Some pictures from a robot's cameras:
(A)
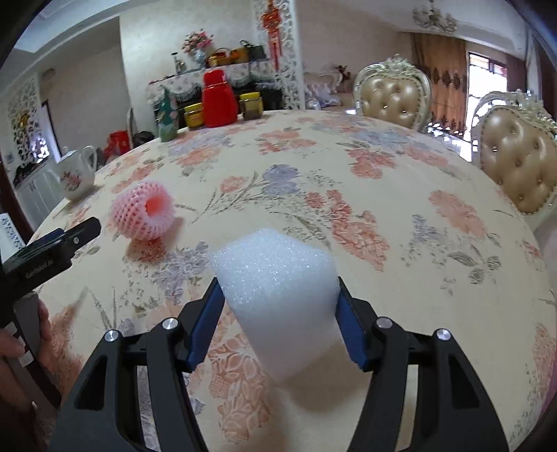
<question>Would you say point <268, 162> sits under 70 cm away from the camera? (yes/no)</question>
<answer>Yes</answer>
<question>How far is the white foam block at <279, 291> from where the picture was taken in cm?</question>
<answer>9.4 cm</answer>
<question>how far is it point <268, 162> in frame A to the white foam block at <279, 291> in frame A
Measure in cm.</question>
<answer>34.0 cm</answer>
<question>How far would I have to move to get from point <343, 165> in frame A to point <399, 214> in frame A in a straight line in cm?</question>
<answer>16.1 cm</answer>
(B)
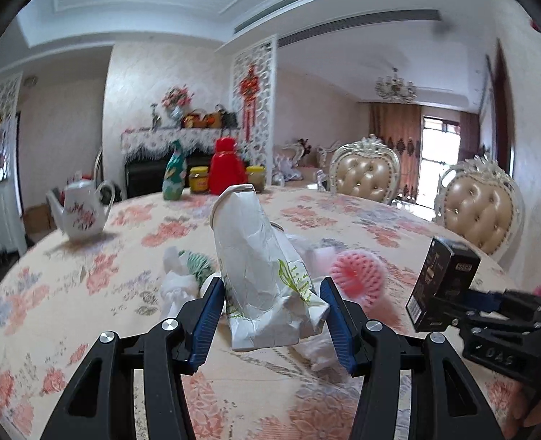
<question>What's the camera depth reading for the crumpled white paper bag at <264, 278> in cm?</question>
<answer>10.4 cm</answer>
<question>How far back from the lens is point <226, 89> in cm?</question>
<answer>283.2 cm</answer>
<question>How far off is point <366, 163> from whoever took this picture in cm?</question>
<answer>136.4 cm</answer>
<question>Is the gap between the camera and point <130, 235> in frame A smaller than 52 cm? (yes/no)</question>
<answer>Yes</answer>
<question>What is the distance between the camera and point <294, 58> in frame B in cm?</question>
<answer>303.2 cm</answer>
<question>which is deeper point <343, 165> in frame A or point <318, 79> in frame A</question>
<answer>Point <318, 79> in frame A</answer>
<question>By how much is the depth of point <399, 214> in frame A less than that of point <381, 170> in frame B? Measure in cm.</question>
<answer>104.4 cm</answer>
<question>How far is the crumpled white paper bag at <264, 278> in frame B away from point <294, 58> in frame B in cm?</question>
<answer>405.0 cm</answer>
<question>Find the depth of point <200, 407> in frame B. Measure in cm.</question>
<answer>13.0 cm</answer>
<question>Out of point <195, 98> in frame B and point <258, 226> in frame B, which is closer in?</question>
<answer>Point <258, 226> in frame B</answer>
